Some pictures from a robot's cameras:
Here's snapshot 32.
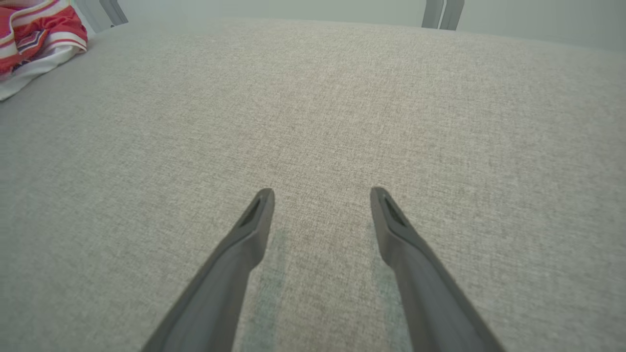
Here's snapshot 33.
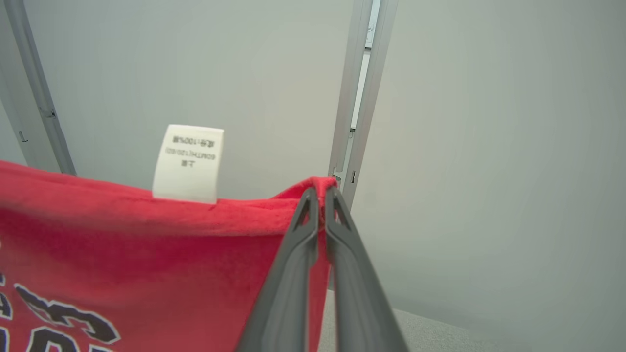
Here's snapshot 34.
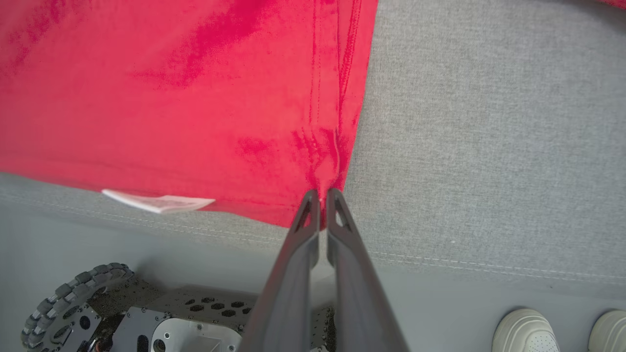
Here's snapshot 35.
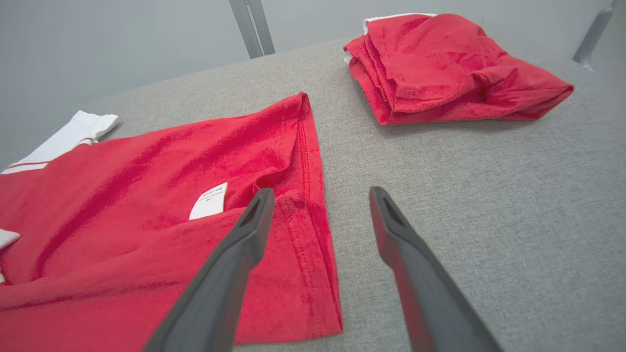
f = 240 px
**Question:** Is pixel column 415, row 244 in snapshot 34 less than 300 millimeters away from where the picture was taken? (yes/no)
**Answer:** yes

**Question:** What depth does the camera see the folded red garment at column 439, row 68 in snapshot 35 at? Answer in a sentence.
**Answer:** The folded red garment at column 439, row 68 in snapshot 35 sits about 235 millimeters away.

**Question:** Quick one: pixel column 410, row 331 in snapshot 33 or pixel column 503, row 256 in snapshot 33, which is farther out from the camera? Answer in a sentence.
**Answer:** That's pixel column 503, row 256 in snapshot 33.

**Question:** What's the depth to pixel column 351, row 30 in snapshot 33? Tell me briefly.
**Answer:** Somewhere near 393 millimeters.

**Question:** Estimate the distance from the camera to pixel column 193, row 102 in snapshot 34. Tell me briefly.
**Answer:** About 187 millimeters from the camera.

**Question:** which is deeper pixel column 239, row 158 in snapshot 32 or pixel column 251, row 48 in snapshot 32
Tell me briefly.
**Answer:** Pixel column 251, row 48 in snapshot 32, by depth.

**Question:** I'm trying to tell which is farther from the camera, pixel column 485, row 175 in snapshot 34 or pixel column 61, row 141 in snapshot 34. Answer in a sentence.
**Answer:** Pixel column 61, row 141 in snapshot 34, it's more distant.

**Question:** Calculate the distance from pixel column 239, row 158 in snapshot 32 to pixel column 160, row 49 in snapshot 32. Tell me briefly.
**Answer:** 240 millimeters or so.

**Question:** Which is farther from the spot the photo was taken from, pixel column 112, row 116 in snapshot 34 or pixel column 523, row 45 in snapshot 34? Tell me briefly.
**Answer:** pixel column 112, row 116 in snapshot 34

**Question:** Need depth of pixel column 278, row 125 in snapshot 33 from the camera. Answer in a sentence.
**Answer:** It's 506 millimeters away.

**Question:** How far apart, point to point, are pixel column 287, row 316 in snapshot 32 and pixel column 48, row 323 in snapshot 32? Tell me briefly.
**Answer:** Close to 130 millimeters.

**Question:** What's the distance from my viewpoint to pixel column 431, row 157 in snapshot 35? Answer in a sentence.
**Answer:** I'd say 204 millimeters.

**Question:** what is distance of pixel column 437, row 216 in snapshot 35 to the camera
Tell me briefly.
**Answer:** Somewhere near 175 millimeters.

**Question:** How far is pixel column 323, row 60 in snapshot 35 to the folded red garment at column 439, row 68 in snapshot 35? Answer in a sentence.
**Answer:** That's roughly 169 millimeters.

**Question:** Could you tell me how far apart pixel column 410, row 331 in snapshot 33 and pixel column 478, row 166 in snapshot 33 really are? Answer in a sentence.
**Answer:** I get 309 millimeters.

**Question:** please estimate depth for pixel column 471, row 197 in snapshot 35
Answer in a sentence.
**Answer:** That's 179 millimeters.

